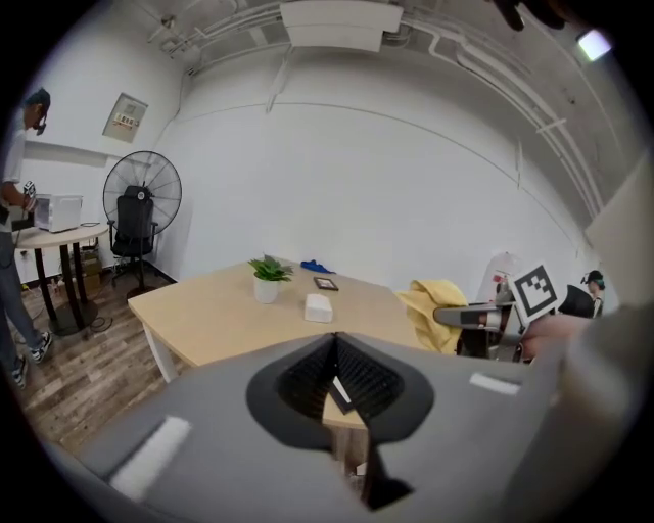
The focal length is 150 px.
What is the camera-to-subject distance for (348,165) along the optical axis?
105.2 centimetres

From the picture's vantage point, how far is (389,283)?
3.763ft

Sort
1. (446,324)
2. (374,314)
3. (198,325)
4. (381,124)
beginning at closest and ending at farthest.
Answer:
1. (446,324)
2. (198,325)
3. (374,314)
4. (381,124)

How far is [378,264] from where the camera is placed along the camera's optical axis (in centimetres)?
113.6

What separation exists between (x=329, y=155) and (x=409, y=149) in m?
0.631

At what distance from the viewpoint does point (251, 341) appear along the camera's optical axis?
32.8 cm

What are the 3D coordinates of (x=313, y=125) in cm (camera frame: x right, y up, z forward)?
(-13.6, 112.1, 102.9)

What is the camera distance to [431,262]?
108.1cm

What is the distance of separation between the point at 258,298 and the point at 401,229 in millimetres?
1037

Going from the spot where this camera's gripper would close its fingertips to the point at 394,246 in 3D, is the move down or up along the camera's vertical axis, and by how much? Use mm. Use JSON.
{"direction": "up", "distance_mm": 155}

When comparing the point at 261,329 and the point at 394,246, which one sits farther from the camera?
the point at 394,246

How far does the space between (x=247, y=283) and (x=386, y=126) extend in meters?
1.476

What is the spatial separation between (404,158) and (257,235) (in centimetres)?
133.7

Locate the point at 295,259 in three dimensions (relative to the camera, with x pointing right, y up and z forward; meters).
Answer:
(-0.270, 0.002, 1.211)

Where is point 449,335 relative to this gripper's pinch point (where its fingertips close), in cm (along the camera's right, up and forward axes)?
(18.4, -6.8, 8.6)

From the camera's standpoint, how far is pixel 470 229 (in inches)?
39.22

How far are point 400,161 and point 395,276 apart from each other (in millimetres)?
888

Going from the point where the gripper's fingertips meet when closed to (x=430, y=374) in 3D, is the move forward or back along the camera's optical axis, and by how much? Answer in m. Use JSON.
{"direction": "back", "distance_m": 0.063}

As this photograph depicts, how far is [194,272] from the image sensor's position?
1378mm

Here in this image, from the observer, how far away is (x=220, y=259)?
4.286 ft

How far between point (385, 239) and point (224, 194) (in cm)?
147.4

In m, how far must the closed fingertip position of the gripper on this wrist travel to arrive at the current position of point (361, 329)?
0.458

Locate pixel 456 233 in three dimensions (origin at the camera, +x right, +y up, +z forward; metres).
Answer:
(1.014, 0.215, 1.020)

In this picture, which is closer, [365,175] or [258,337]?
[258,337]

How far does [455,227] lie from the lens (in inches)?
39.95

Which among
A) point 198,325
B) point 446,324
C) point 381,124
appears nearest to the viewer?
point 446,324

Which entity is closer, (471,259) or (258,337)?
(258,337)
